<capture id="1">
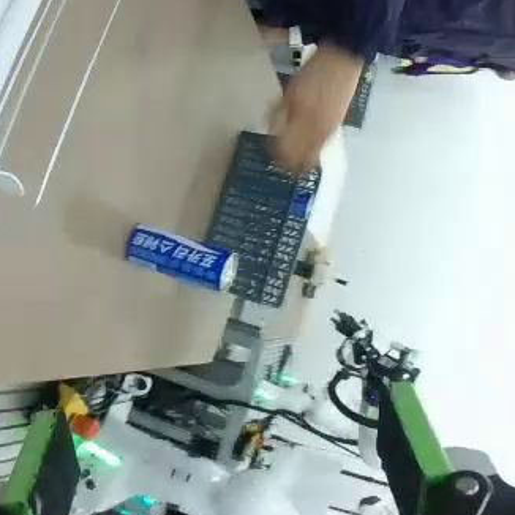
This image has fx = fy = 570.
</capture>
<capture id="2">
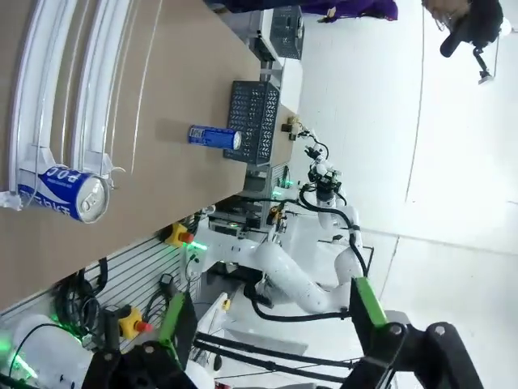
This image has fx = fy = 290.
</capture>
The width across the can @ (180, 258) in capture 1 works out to 5 cm.
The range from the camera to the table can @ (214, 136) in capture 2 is 74 cm.
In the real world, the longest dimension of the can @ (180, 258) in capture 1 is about 14 cm.
